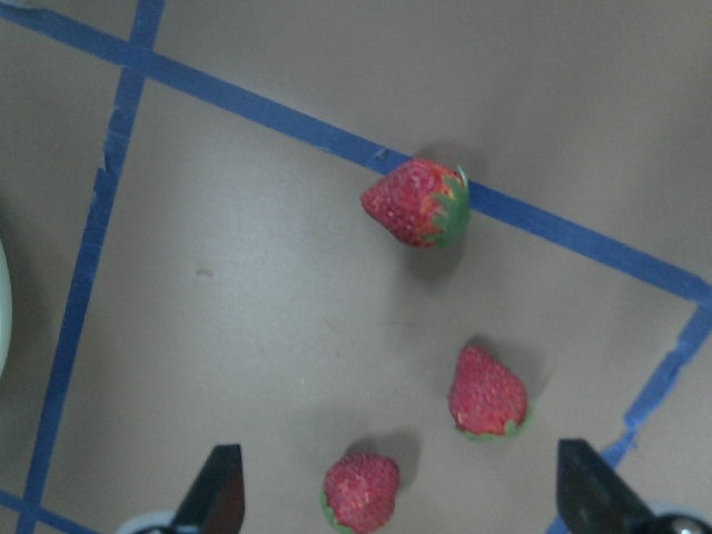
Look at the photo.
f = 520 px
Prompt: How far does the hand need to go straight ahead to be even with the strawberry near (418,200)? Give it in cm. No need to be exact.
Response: 2

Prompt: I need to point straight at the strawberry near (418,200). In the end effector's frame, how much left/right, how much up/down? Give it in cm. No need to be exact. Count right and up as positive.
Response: (1, 8)

